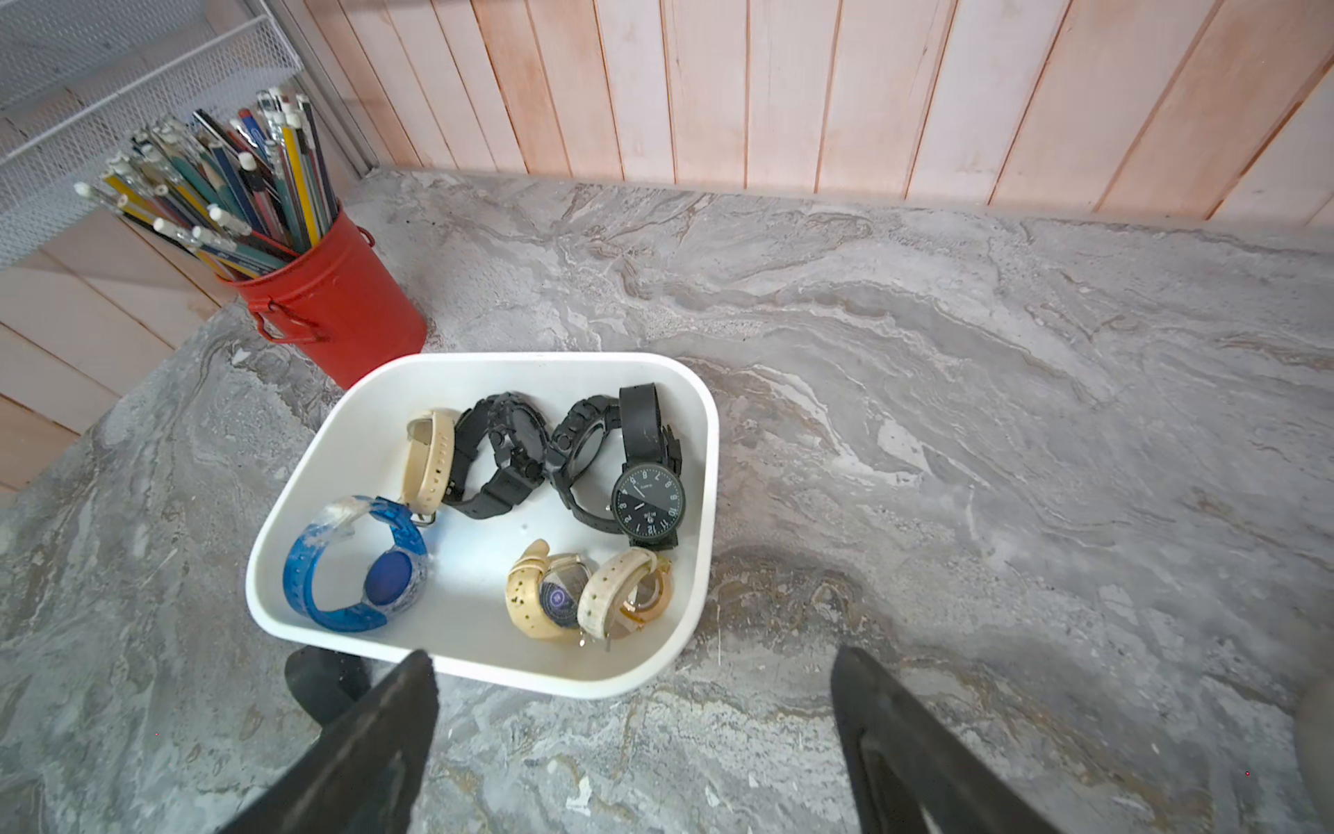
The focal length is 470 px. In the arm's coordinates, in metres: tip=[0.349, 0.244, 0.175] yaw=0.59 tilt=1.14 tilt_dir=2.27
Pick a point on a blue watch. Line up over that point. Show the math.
Blue watch: at (361, 570)
Going straight down, the gripper lands at: (716, 749)
Offset right in the image ≈ -0.207 m
Offset up in the image ≈ 0.084 m
Image right, in the arm's axes = (cos(yaw), sin(yaw)) = (cos(0.59), sin(0.59)) = (0.831, 0.556)
Image up, in the arm's axes = (-sin(yaw), cos(yaw)) = (-0.556, 0.831)
Move = offset right × image right + offset up × image up = -0.207 × (0.831, 0.556) + 0.084 × (-0.556, 0.831) = (-0.219, -0.045) m
Goal = tip + move = (0.349, 0.244) + (-0.219, -0.045) = (0.130, 0.199) m
Distance to move = √((-0.219)² + (-0.045)²) = 0.224 m
Lined up already (within 0.02 m)? 0.224 ≥ 0.02, so no
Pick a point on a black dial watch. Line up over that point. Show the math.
Black dial watch: at (646, 506)
Going straight down, the gripper lands at: (716, 749)
Offset right in the image ≈ -0.027 m
Offset up in the image ≈ 0.102 m
Image right, in the arm's axes = (cos(yaw), sin(yaw)) = (cos(0.59), sin(0.59)) = (0.831, 0.556)
Image up, in the arm's axes = (-sin(yaw), cos(yaw)) = (-0.556, 0.831)
Move = offset right × image right + offset up × image up = -0.027 × (0.831, 0.556) + 0.102 × (-0.556, 0.831) = (-0.079, 0.070) m
Goal = tip + move = (0.349, 0.244) + (-0.079, 0.070) = (0.270, 0.314) m
Distance to move = √((-0.079)² + 0.070²) = 0.106 m
Lined up already (within 0.02 m)? 0.106 ≥ 0.02, so no
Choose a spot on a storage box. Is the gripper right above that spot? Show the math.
Storage box: at (506, 358)
Going straight down, the gripper lands at: (716, 749)
Offset right in the image ≈ -0.114 m
Offset up in the image ≈ 0.196 m
Image right, in the arm's axes = (cos(yaw), sin(yaw)) = (cos(0.59), sin(0.59)) = (0.831, 0.556)
Image up, in the arm's axes = (-sin(yaw), cos(yaw)) = (-0.556, 0.831)
Move = offset right × image right + offset up × image up = -0.114 × (0.831, 0.556) + 0.196 × (-0.556, 0.831) = (-0.204, 0.099) m
Goal = tip + move = (0.349, 0.244) + (-0.204, 0.099) = (0.145, 0.343) m
Distance to move = √((-0.204)² + 0.099²) = 0.227 m
Lined up (within 0.02 m)? 0.227 ≥ 0.02, so no
